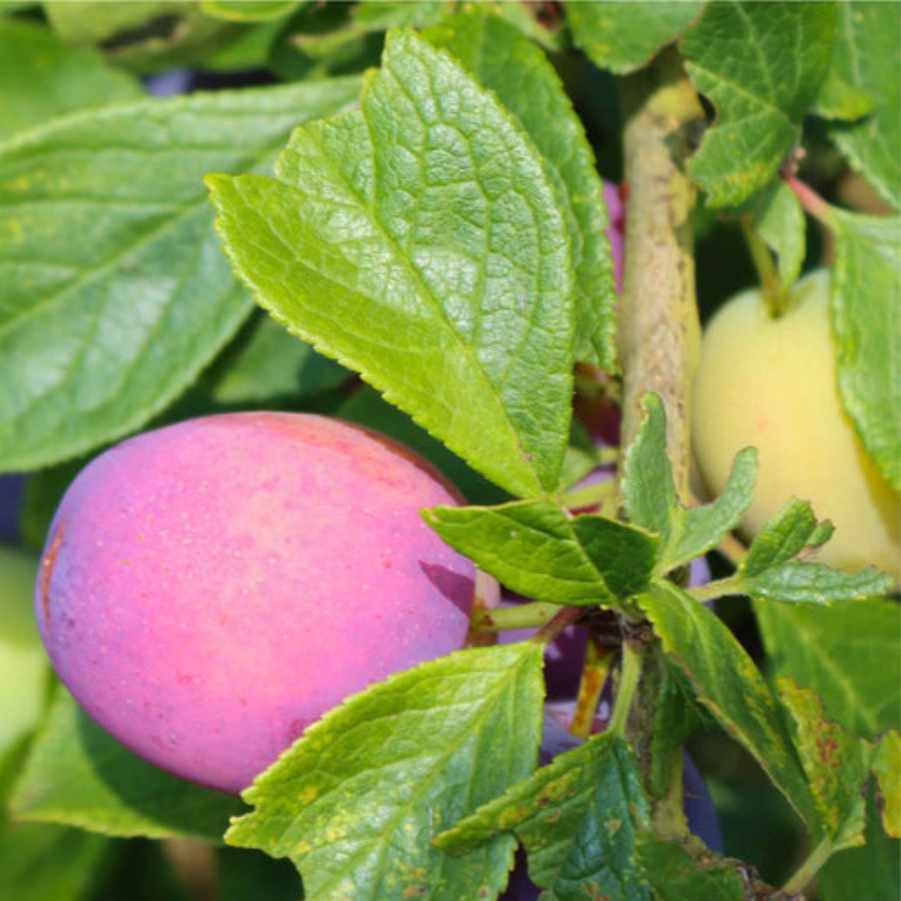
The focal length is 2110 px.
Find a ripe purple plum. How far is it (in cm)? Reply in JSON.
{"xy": [245, 583], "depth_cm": 21.7}
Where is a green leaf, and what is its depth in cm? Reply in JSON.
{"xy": [422, 259], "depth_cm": 21.8}
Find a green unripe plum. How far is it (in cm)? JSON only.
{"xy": [789, 422], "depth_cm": 25.1}
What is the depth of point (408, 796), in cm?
21.3
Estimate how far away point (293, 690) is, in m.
0.218
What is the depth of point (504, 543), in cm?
20.6
